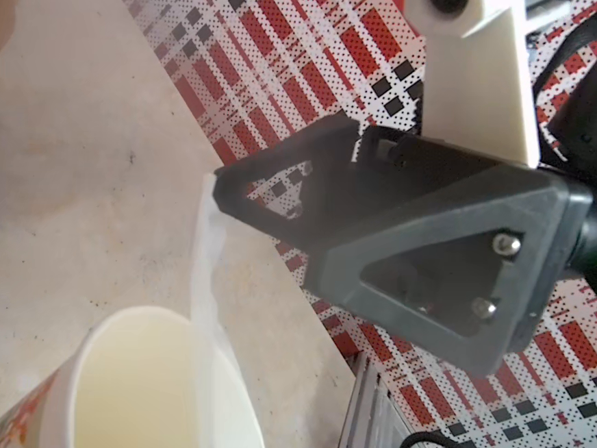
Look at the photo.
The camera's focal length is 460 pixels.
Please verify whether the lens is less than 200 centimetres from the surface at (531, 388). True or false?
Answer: true
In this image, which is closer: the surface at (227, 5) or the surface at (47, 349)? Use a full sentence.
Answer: Of the surface at (227, 5) and the surface at (47, 349), the lower depth value goes to the surface at (47, 349).
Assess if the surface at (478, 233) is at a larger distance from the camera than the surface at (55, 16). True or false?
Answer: false
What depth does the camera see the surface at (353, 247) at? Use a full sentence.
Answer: Relative to the camera, the surface at (353, 247) sits at a depth of 13.9 centimetres.
